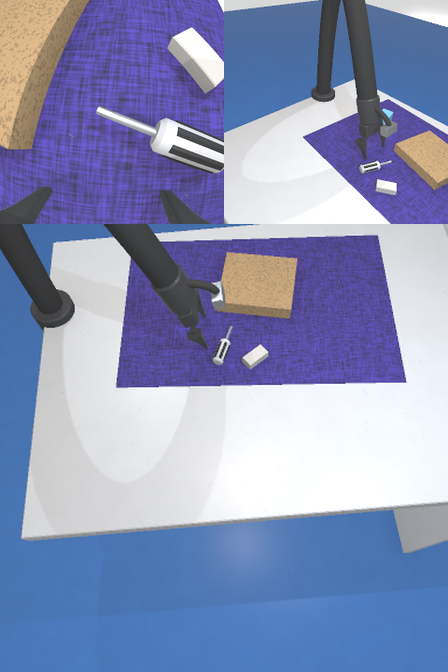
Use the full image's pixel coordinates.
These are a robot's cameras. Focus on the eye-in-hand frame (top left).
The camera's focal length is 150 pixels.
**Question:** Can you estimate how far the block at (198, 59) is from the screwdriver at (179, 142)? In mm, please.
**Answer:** 62 millimetres

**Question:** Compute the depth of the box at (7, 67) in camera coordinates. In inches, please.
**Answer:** 3.4 inches

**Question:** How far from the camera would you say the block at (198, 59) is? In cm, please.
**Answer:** 9.3 centimetres

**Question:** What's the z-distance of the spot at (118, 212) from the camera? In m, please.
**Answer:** 0.091 metres

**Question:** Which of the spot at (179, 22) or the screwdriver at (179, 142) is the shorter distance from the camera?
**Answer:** the screwdriver at (179, 142)

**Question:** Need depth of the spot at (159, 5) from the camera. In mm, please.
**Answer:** 126 millimetres

